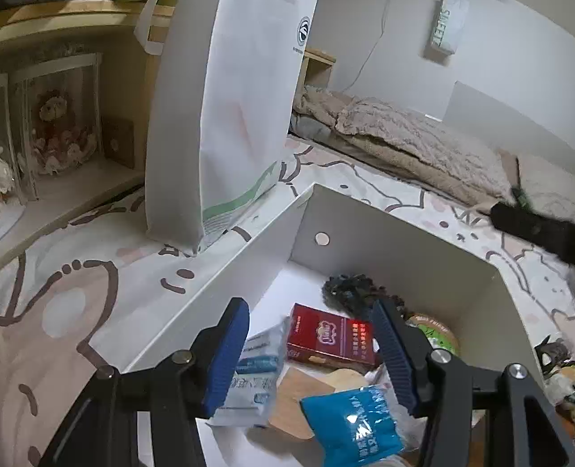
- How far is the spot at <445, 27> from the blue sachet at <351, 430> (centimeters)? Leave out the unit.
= 128.3
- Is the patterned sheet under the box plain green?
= No, it's white with brown and dark patterns.
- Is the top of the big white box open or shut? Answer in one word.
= Open
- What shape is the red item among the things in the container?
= Rectangular
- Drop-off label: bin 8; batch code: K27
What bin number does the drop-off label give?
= Bin 8
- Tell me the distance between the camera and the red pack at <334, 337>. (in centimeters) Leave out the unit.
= 24.9
